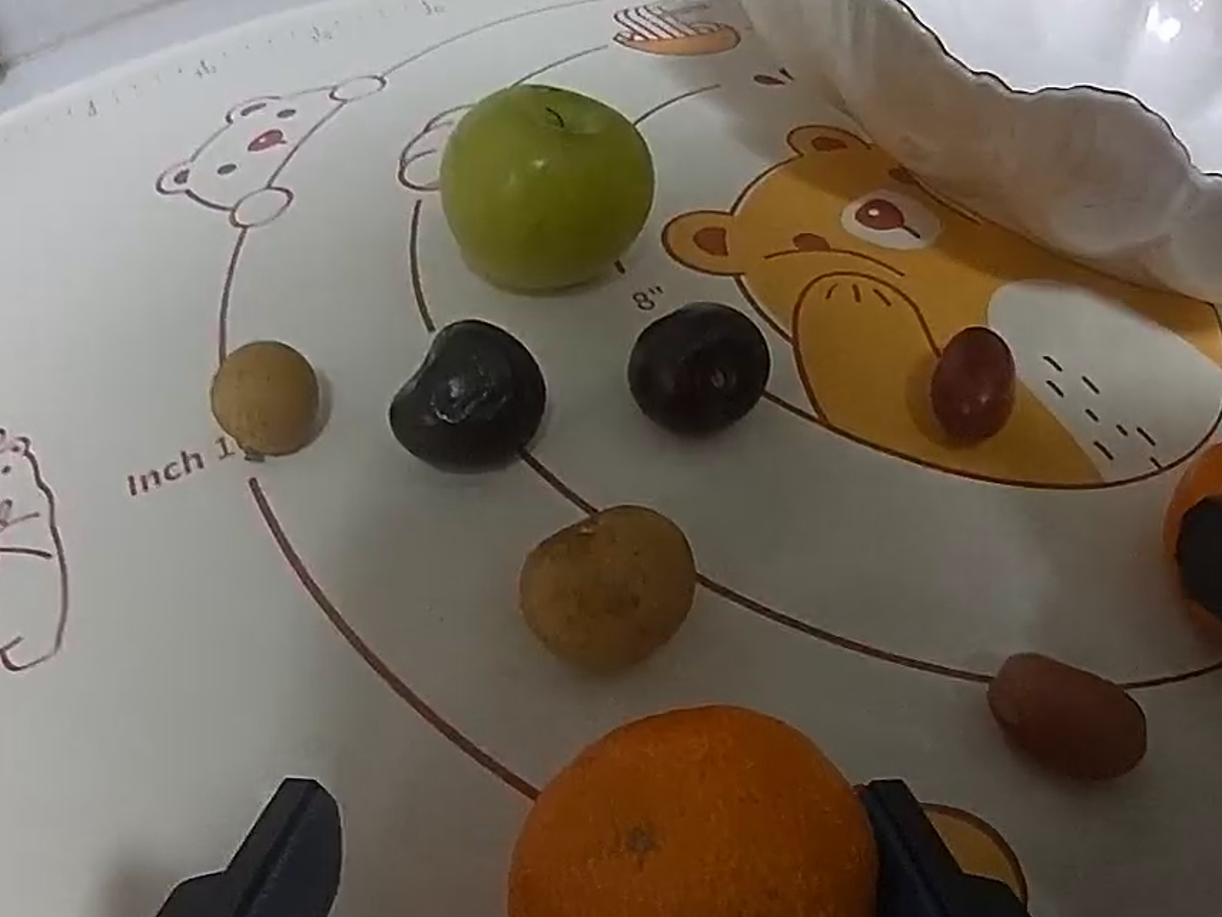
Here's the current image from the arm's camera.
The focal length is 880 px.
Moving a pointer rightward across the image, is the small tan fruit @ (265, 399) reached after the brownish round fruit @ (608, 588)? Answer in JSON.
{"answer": "no"}

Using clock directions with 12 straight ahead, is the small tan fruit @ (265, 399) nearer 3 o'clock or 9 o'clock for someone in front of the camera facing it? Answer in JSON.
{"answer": "3 o'clock"}

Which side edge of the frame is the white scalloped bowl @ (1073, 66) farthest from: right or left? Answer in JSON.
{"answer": "left"}

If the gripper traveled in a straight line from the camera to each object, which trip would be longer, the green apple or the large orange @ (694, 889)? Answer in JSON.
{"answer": "the green apple"}

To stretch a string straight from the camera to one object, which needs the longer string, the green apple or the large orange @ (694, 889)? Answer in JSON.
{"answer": "the green apple"}

